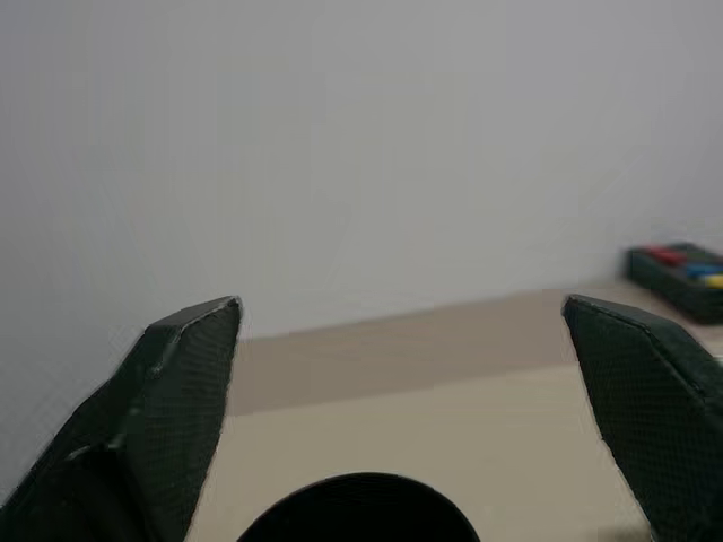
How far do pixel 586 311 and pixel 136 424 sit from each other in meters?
0.084

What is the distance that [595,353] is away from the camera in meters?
0.089

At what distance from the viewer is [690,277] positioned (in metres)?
0.500

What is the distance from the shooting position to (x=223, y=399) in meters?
0.090

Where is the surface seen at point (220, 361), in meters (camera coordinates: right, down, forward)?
(-0.029, 0.018, 0.090)

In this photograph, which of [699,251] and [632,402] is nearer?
[632,402]

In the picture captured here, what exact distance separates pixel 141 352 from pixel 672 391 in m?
0.081

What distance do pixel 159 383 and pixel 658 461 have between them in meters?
0.078

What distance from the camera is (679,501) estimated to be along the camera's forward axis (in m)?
0.066

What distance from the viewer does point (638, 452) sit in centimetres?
7.5

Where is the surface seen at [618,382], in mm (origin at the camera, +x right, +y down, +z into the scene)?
(46, 20, 81)

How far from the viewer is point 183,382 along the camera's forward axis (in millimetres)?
72

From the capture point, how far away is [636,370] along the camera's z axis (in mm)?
75

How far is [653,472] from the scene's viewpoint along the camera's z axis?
0.235 ft

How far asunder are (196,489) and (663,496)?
0.076m

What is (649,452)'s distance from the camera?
7.2 cm

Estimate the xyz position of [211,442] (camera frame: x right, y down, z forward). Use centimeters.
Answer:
(-2.8, 3.2, 8.3)

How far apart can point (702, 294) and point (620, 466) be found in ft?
1.617

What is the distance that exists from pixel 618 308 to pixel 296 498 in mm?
146
